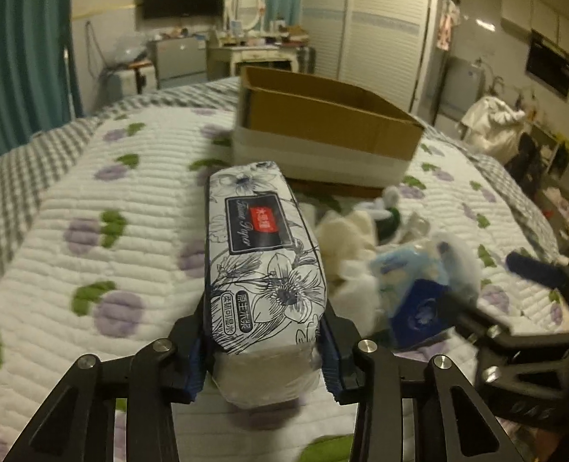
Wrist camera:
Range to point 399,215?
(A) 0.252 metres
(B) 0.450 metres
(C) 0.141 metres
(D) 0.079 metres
A
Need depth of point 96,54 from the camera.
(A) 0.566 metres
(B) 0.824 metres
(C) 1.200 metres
C
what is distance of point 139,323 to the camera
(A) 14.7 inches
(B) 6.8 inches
B
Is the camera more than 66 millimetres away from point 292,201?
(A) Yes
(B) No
A
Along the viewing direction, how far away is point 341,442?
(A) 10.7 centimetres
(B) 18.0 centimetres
A
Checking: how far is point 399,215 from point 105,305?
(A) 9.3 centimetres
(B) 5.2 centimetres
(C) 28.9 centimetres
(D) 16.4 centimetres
C
